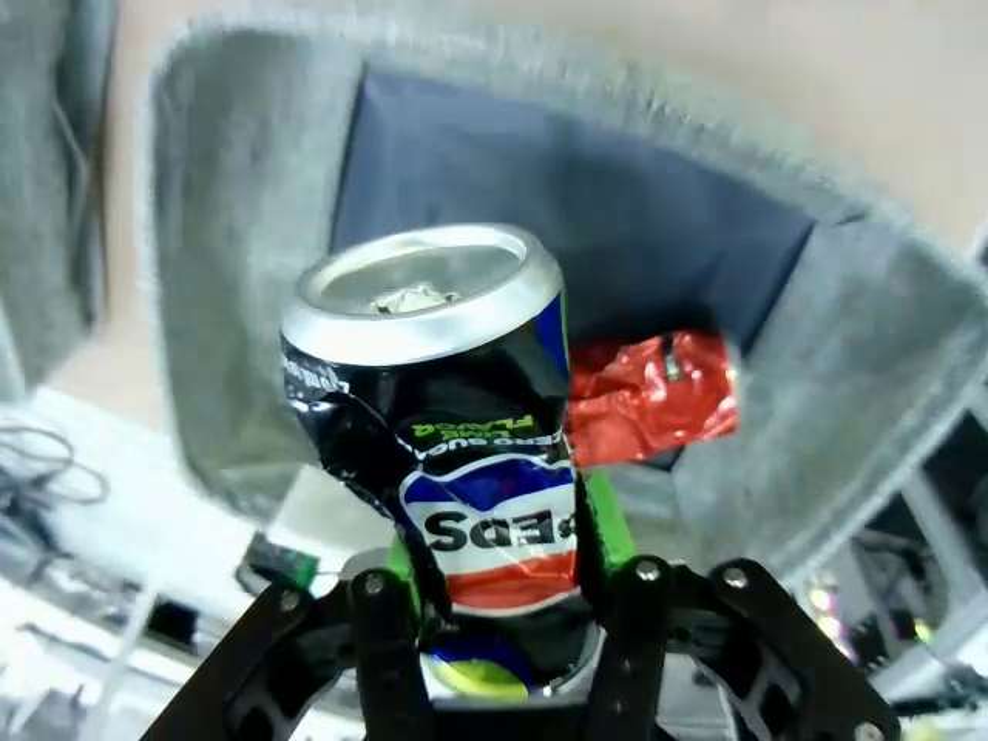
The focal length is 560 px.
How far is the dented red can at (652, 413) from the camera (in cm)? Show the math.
True span: about 5.0 cm
Edges: (642, 340), (658, 454)
Span in the image = sqrt((658 - 642)^2 + (454 - 340)^2) = 115 px
Distance from the camera = focal length * true span / span in the image = 560 * 5.0 / 115 = 24.3 cm
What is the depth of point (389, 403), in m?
0.093
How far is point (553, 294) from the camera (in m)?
0.094
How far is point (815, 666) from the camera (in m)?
0.077
